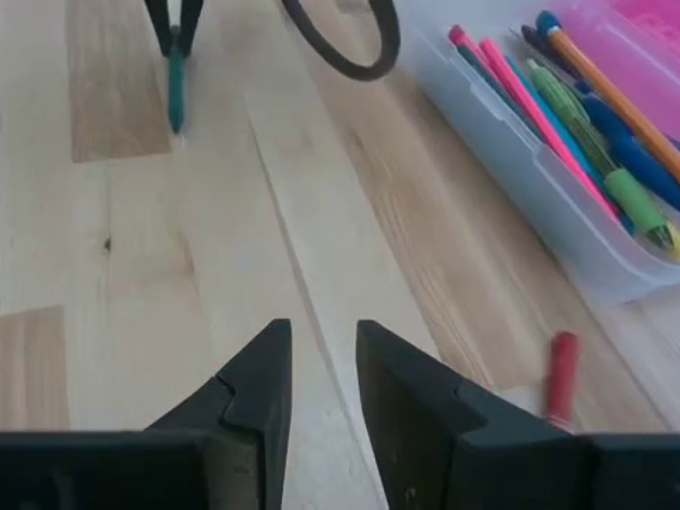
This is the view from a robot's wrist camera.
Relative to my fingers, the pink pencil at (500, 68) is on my right.
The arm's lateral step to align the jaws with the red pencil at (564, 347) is 11 cm right.
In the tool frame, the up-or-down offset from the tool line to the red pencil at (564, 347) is 5 cm down.
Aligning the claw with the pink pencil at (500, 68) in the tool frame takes 12 cm right and 7 cm up.
